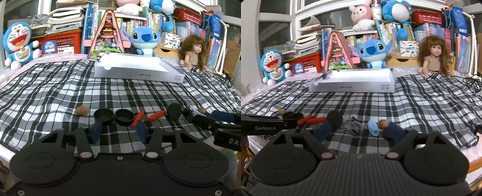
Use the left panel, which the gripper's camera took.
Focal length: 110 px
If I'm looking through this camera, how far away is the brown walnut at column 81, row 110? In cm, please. 18.0 centimetres
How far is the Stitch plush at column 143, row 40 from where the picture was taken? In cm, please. 46.9 centimetres
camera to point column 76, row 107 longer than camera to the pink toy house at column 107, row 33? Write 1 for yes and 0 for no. 0
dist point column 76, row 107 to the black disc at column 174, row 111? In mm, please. 186 millimetres
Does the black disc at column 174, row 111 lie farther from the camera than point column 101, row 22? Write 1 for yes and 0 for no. 0
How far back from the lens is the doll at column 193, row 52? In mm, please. 524 millimetres
